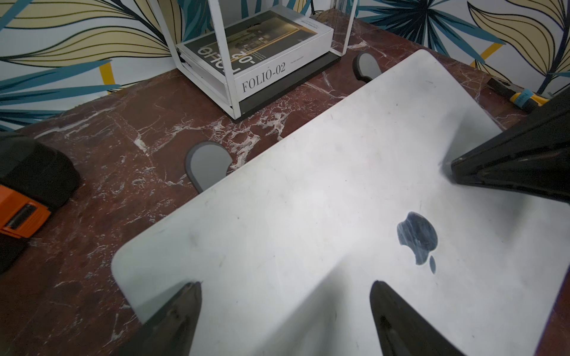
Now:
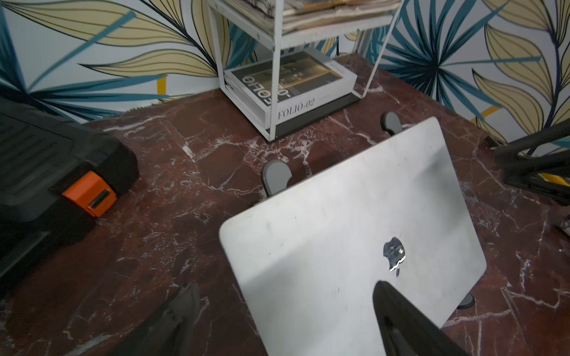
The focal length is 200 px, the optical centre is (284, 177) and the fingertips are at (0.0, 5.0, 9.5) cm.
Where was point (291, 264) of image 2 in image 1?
[241, 292]
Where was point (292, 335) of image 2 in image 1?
out of view
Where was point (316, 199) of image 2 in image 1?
[269, 184]
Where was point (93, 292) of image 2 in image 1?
[25, 330]
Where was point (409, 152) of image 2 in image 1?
[400, 95]
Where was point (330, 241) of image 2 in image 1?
[303, 241]
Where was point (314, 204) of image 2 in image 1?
[266, 192]
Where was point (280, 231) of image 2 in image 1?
[214, 243]
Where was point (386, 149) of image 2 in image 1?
[363, 98]
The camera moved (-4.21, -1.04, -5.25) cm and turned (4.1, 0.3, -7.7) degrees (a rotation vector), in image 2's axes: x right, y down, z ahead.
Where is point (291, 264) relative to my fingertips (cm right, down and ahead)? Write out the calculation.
In image 1: (241, 292)
Lens distortion: small
Without the rotation = (241, 292) rotated by (-4.1, -0.3, 7.7) degrees = (221, 305)
Parallax in x = 221 − 291 = -70 px
Pixels from centre = 221 − 284 = -63 px
Depth = (focal length × move right − pixels from centre × move ahead) / parallax = (200 × (-4.21) − (-63) × (-5.25)) / (-70) = (-842 − 330.75) / (-70) = -1172.75 / (-70) = 16.8 cm
Right of the camera ≈ 0.6 cm
Down from the camera ≈ 6.8 cm
From the fingertips = (right, down, depth) − fingertips = (0.6, 6.8, 16.8) − (0.0, 5.0, 9.5) = (0.6, 1.8, 7.3) cm
Would the fingertips close on that exact spot? no
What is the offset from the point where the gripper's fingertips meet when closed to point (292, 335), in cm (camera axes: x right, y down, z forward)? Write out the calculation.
In image 1: out of view, so can't triangulate
Depth ≈ 16.2 cm
Right of the camera ≈ 0.7 cm
Down from the camera ≈ 12.0 cm
From the fingertips = (right, down, depth) − fingertips = (0.7, 12.0, 16.2) − (0.0, 5.0, 9.5) = (0.7, 7.0, 6.7) cm
Would the fingertips close on that exact spot? no
